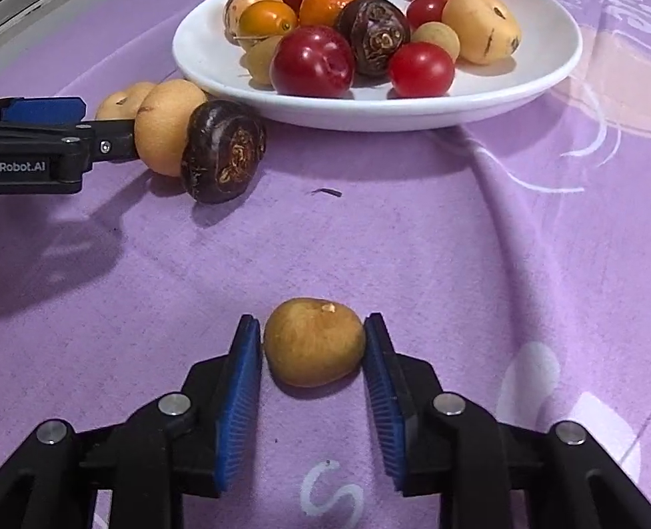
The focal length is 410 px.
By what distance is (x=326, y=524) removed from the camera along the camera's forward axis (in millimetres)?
102

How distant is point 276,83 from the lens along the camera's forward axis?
0.586 ft

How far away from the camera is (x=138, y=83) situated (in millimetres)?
200

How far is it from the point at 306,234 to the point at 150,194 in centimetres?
8.6

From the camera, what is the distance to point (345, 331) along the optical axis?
0.114 meters

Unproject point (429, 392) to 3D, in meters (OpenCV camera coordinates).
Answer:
(0.024, 0.029, 0.088)

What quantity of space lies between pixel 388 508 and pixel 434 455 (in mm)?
46

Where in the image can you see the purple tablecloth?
(614, 255)

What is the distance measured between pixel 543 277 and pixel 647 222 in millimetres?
79

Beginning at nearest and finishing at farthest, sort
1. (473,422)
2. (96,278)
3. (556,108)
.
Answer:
(473,422) < (96,278) < (556,108)

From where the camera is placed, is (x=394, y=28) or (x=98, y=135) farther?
(x=394, y=28)

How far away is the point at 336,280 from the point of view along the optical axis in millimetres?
149

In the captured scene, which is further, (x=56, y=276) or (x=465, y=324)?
(x=56, y=276)

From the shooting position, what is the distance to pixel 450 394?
0.275 feet

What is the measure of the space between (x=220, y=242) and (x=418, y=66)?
0.119m

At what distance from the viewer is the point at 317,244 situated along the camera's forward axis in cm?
16.0

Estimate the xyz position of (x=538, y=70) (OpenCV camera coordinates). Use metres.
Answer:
(0.119, -0.103, 0.184)

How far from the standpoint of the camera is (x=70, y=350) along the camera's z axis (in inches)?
5.59
